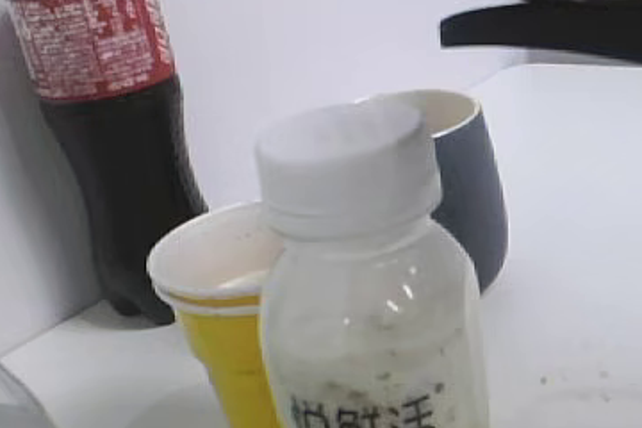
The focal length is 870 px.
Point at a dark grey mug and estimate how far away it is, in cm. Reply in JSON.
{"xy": [466, 184], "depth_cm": 38.6}
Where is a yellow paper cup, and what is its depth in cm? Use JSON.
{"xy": [229, 339], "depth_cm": 27.5}
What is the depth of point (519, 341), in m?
0.374
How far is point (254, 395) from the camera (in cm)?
28.7
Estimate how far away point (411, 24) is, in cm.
65.5
